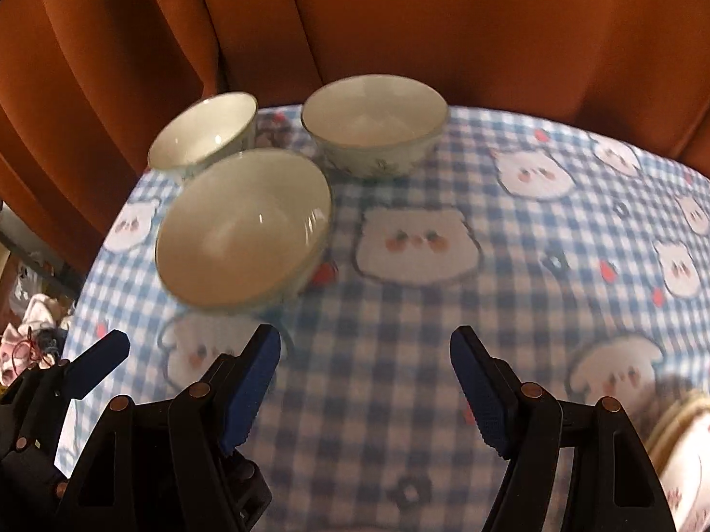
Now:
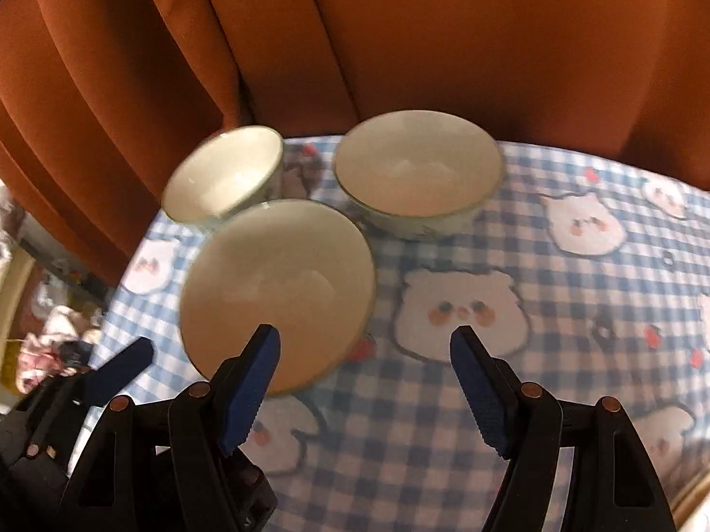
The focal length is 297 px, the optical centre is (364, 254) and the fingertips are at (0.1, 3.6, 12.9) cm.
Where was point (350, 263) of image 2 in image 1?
[313, 202]
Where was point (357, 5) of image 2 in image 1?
out of view
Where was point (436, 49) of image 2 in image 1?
[394, 24]
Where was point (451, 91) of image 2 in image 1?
[407, 61]
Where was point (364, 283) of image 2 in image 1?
[325, 216]
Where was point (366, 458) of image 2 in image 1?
[333, 377]
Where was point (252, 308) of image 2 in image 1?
[224, 245]
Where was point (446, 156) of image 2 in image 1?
[400, 112]
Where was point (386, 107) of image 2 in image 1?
[348, 72]
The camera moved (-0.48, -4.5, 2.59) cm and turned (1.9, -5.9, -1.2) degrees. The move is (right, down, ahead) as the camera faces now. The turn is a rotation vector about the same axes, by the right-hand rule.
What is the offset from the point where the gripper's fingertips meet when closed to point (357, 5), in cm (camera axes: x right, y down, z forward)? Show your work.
In image 1: out of view, so can't triangulate
Depth by eye ≈ 19.7 cm
Right of the camera ≈ -0.6 cm
Down from the camera ≈ -22.4 cm
Offset = (right, down, depth) - fingertips = (-0.6, -22.4, 19.7) - (0.1, 3.6, 12.9) = (-0.7, -26.0, 6.8) cm
If I closed now, would that point be between the fingertips? no
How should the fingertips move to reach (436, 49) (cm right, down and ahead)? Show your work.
In image 1: (394, 24)
Lens distortion: too large to triangulate
Depth by eye ≈ 23.0 cm
Right of the camera ≈ 7.0 cm
Down from the camera ≈ -19.7 cm
Offset = (right, down, depth) - fingertips = (7.0, -19.7, 23.0) - (0.1, 3.6, 12.9) = (6.9, -23.3, 10.1) cm
If I closed now, would that point be between the fingertips? no
